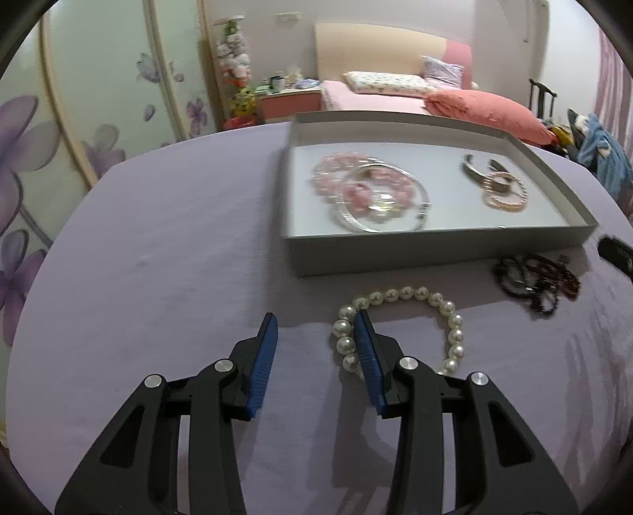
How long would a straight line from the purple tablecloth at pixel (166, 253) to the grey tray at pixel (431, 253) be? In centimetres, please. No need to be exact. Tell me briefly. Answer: Roughly 19 centimeters.
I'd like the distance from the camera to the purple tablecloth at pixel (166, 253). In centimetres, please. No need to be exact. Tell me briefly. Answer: Approximately 17 centimeters.
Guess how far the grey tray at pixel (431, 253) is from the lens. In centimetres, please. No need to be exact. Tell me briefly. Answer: Approximately 13 centimeters.
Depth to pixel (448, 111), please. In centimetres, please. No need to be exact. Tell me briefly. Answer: About 101 centimeters.
